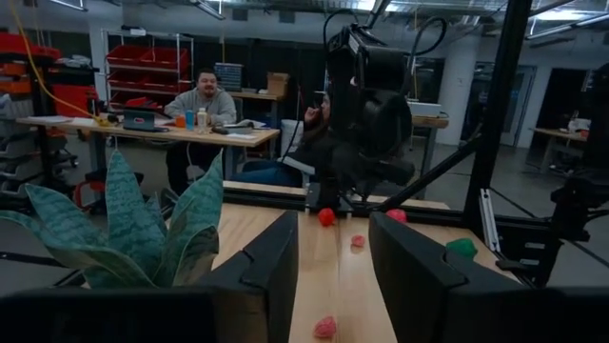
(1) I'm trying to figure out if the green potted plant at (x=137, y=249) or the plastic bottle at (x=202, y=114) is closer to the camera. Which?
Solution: The green potted plant
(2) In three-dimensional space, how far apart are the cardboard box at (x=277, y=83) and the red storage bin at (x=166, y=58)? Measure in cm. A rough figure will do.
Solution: 199cm
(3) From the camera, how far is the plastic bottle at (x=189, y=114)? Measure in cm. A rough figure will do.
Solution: 249cm
